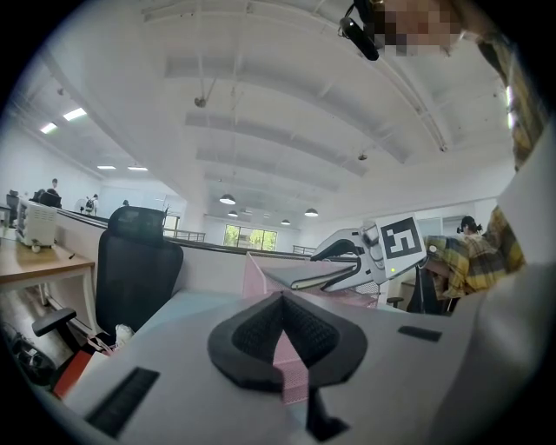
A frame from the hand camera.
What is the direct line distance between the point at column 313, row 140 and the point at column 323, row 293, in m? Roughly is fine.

~3.59 meters

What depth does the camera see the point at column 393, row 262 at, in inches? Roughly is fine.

~6 inches

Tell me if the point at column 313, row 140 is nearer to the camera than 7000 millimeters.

Yes

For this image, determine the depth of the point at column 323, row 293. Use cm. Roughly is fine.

~23 centimeters

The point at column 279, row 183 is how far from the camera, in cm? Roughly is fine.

~489 centimeters

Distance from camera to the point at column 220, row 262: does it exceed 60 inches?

No

